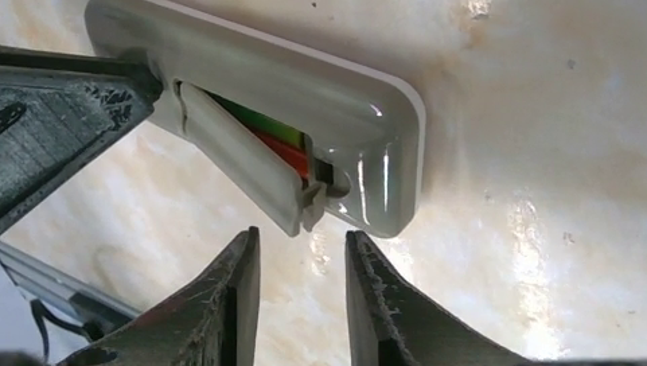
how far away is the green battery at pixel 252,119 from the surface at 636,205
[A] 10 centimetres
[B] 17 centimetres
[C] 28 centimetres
A
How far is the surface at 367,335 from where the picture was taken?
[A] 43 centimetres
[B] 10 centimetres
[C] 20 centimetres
B
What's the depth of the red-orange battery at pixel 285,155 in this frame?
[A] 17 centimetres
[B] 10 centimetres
A
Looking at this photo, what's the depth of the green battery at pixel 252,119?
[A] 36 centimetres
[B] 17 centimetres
B
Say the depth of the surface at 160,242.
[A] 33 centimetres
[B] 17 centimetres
A
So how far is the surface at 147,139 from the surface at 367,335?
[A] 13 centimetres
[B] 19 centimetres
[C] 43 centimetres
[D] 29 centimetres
B
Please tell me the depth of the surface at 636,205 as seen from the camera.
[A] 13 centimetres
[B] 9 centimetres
A
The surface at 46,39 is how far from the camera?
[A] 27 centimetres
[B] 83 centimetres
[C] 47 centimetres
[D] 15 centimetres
A
